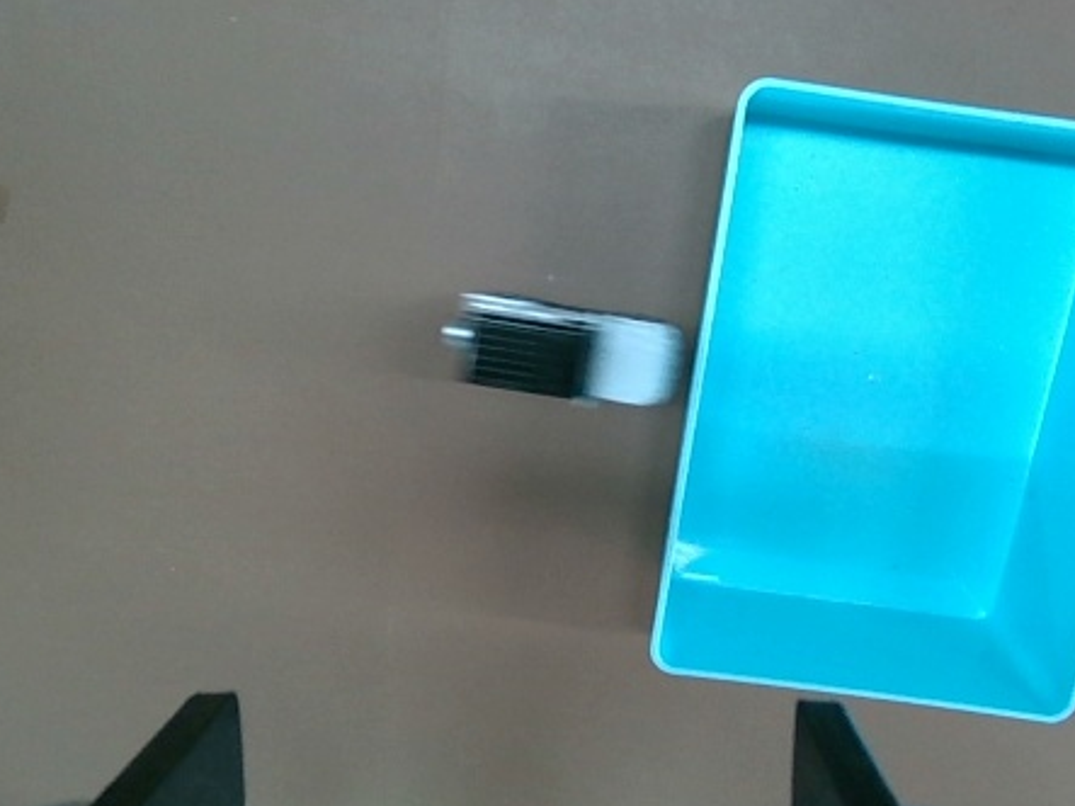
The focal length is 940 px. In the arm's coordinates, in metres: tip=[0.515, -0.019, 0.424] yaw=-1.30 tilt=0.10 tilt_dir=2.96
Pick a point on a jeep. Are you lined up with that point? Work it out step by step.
Jeep: pixel (561, 355)
Where the gripper would land: (592, 349)
Offset right in the image ≈ -0.018 m
Offset up in the image ≈ -0.003 m
Image right, in the arm's axes = (cos(yaw), sin(yaw)) = (cos(-1.30), sin(-1.30)) = (0.267, -0.964)
Image up, in the arm's axes = (-sin(yaw), cos(yaw)) = (0.964, 0.267)
Move = offset right × image right + offset up × image up = -0.018 × (0.267, -0.964) + (-0.003) × (0.964, 0.267) = (-0.008, 0.017) m
Target = tip + move = (0.515, -0.019) + (-0.008, 0.017) = (0.507, -0.002) m
Length of the move = √((-0.008)² + 0.017²) = 0.019 m
Lined up (within 0.02 m)? 0.019 < 0.02, so yes
